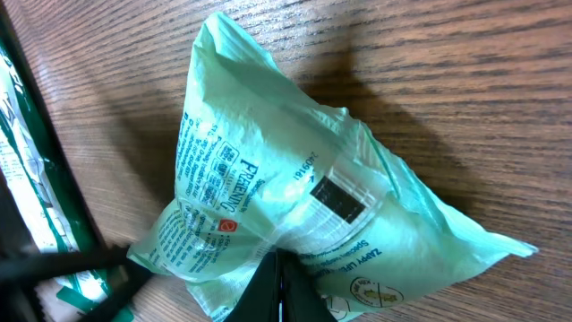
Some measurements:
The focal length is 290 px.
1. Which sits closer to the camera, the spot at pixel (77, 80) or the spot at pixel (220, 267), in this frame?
the spot at pixel (220, 267)
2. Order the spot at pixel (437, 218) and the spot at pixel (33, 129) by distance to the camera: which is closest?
the spot at pixel (437, 218)
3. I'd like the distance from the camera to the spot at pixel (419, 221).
7.1 centimetres
